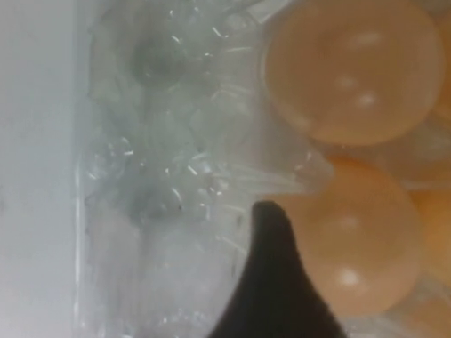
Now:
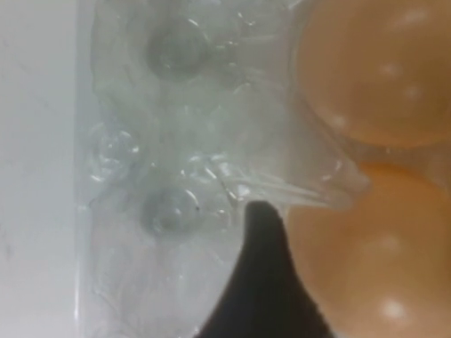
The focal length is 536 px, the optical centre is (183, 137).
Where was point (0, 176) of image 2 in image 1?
[0, 134]
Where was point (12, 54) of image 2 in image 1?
[18, 21]
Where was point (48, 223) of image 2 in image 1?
[42, 180]
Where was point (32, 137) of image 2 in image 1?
[32, 99]
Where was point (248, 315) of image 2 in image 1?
on the gripper
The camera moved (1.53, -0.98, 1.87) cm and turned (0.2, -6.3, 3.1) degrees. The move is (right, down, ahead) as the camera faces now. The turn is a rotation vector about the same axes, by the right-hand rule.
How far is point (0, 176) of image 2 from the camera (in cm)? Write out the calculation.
Same point in image 1: (0, 134)
Lens distortion: small
With the camera's turn undone = (0, 134) rotated by (-0.2, 6.3, -3.1) degrees = (64, 144)
Shift in x = 64 - 0 = 64 px
Pixels from centre = 64 - 183 = -119 px
Depth = (focal length · move right - pixels from centre · move ahead) / shift = (536 · 1.53 - (-119) · 1.87) / 64 = (820.08 - (-222.53)) / 64 = 1042.61 / 64 = 16.3 cm
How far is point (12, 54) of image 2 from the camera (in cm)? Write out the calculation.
Same point in image 1: (18, 21)
Lens distortion: small
With the camera's turn undone = (18, 21) rotated by (-0.2, 6.3, -3.1) degrees = (75, 33)
Shift in x = 75 - 12 = 63 px
Pixels from centre = 75 - 183 = -108 px
Depth = (focal length · move right - pixels from centre · move ahead) / shift = (536 · 1.53 - (-108) · 1.87) / 63 = (820.08 - (-201.96)) / 63 = 1022.04 / 63 = 16.2 cm
